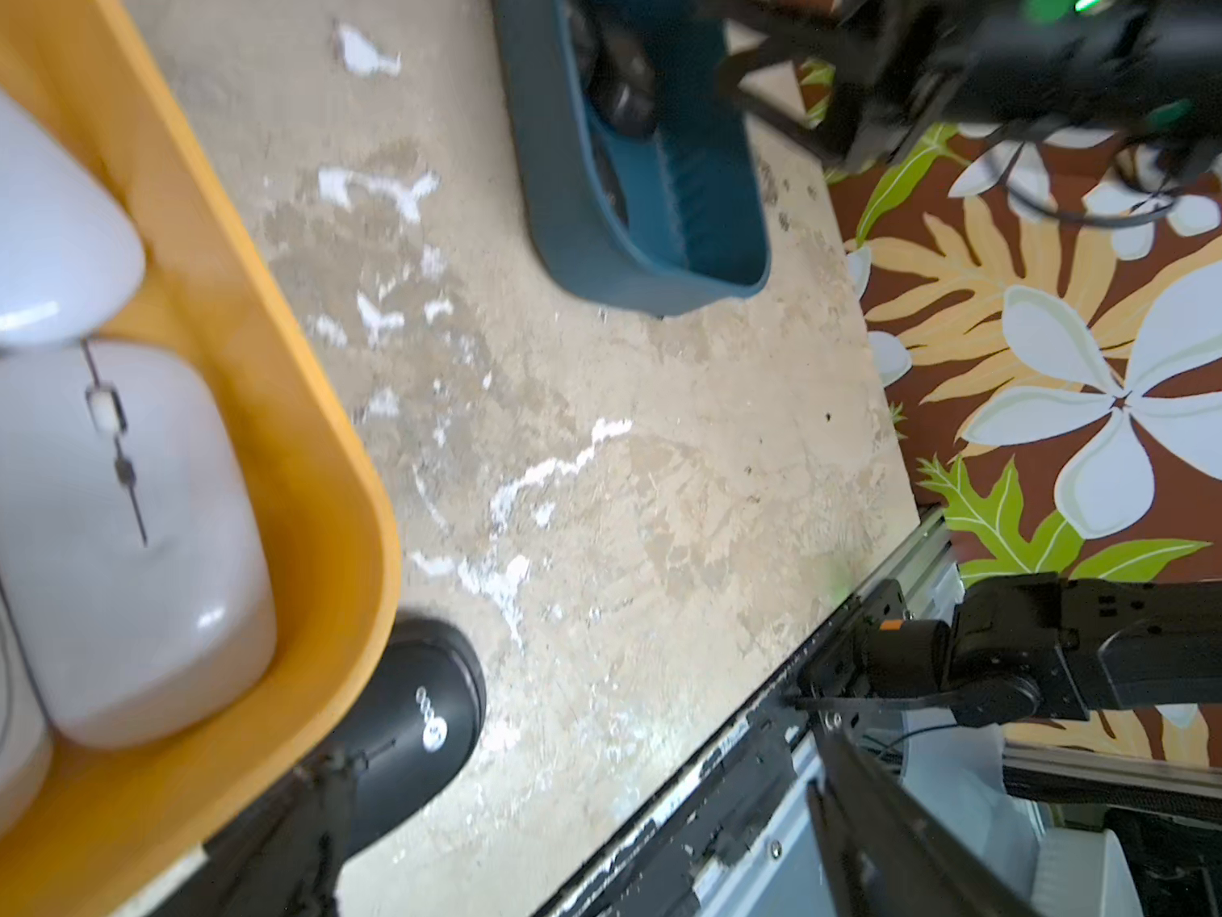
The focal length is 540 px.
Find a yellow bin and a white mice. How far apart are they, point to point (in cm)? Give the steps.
Yellow bin: at (323, 461), depth ~ 16.5 cm
White mice: at (113, 538), depth ~ 14.7 cm
Gap in the image plane ~ 5.2 cm
Depth gap = 16.5 - 14.7 = 1.8 cm
Straight-line distance = sqrt(gap in the image plane**2 + depth gap**2) = sqrt(5.2**2 + 1.8**2) = 5.5 cm
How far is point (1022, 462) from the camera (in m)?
0.614
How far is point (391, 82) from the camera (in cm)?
26.8
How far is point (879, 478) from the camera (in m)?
0.576
